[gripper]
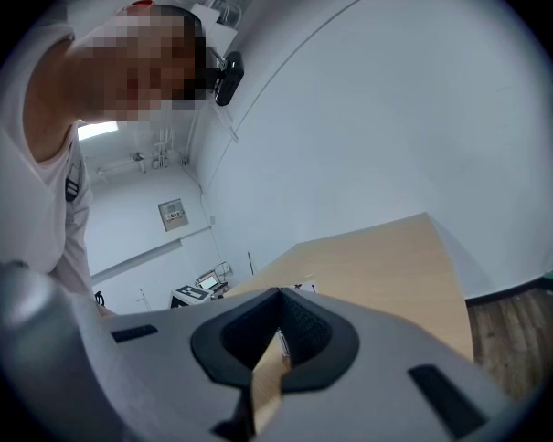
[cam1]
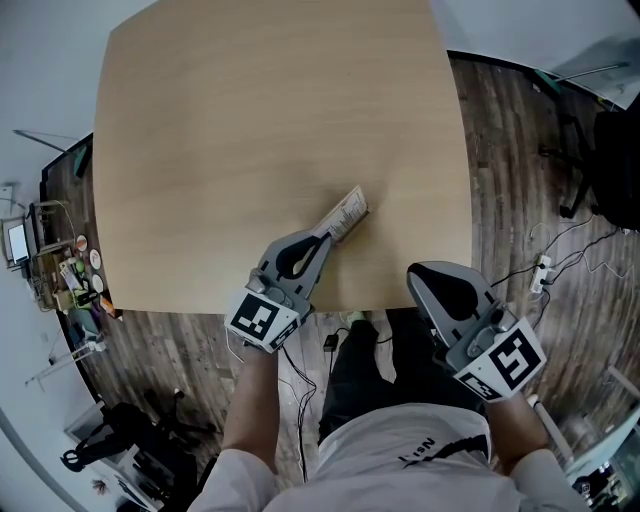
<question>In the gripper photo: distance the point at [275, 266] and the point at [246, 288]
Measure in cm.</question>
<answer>24.1 cm</answer>
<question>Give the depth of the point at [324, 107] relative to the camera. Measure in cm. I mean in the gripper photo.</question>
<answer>67.2 cm</answer>
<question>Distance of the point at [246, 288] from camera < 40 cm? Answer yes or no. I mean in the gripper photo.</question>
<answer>no</answer>
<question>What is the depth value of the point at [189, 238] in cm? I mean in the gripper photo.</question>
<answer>223.2 cm</answer>
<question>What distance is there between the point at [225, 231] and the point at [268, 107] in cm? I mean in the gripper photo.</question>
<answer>181.8 cm</answer>
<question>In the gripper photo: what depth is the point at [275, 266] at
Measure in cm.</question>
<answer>86.5 cm</answer>
